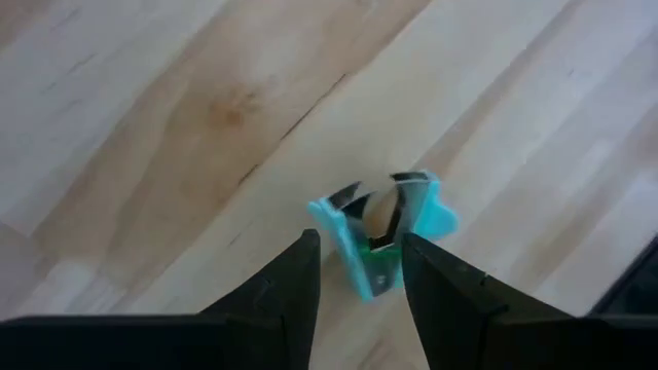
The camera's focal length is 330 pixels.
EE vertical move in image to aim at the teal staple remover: down
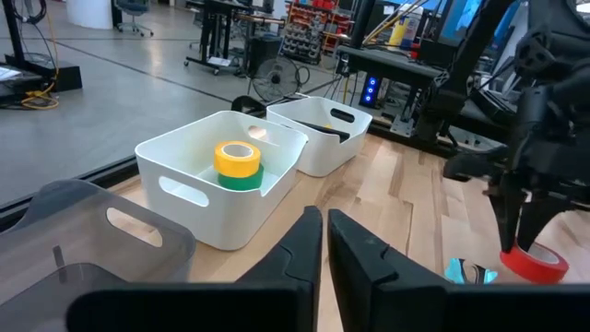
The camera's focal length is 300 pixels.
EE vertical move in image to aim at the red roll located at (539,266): down
